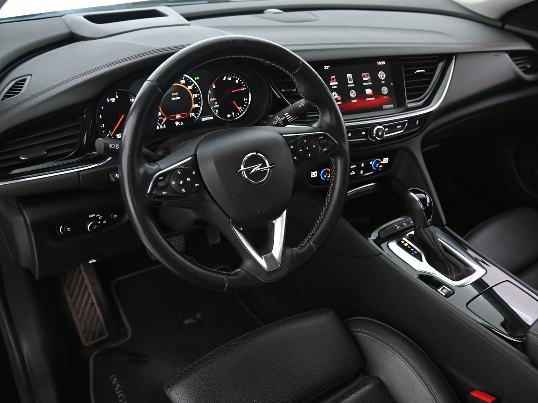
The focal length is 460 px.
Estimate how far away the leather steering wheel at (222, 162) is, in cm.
69.8
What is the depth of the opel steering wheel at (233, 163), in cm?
69.8
